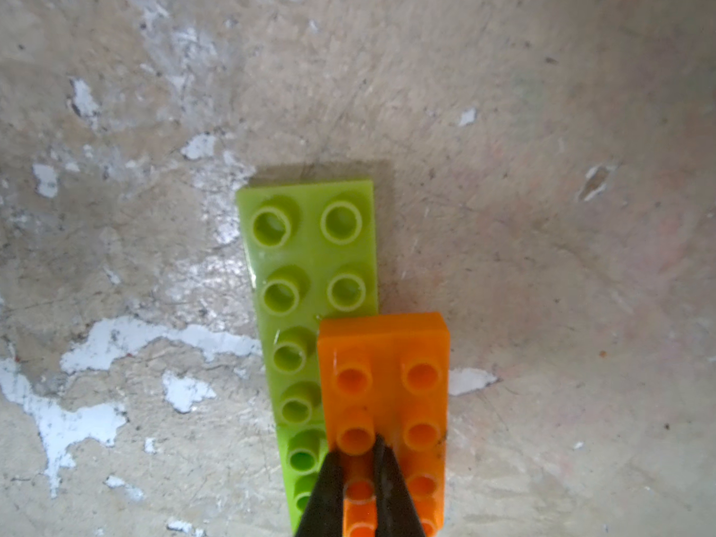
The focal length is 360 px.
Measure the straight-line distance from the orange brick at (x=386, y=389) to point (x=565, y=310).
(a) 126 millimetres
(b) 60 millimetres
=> b
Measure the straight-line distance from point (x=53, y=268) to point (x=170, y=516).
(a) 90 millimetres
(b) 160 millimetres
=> a
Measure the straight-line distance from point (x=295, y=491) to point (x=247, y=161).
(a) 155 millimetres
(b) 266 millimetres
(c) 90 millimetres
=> c
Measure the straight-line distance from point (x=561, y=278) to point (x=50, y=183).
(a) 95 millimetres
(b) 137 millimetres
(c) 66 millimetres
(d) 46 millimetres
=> b
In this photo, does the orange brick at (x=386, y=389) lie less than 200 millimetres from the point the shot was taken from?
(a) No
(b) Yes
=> b
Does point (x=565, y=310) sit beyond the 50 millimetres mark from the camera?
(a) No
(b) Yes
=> b
